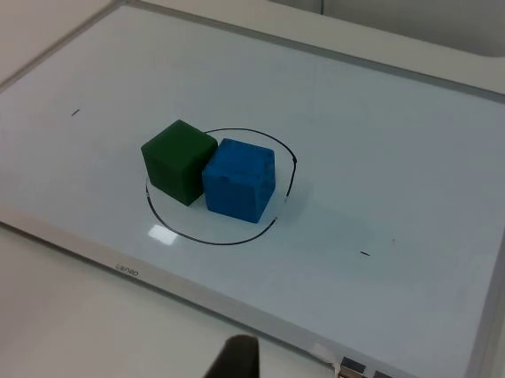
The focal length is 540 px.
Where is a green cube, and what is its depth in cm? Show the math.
Position in the image: (178, 154)
Edges: (161, 190), (195, 128)
Size in pixels = sqrt((195 - 161)**2 + (190 - 128)**2) = 71 px
Real size ~ 6.5 cm
Distance from the camera = focal length * real size / size in pixels = 540 * 6.5 / 71 = 49.4 cm
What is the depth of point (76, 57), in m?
0.671
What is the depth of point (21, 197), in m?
0.515
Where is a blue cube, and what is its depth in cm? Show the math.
Position in the image: (239, 174)
Edges: (228, 215), (249, 144)
Size in pixels = sqrt((249 - 228)**2 + (215 - 144)**2) = 74 px
Real size ~ 6.6 cm
Distance from the camera = focal length * real size / size in pixels = 540 * 6.6 / 74 = 48.2 cm
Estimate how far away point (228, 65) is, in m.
0.655
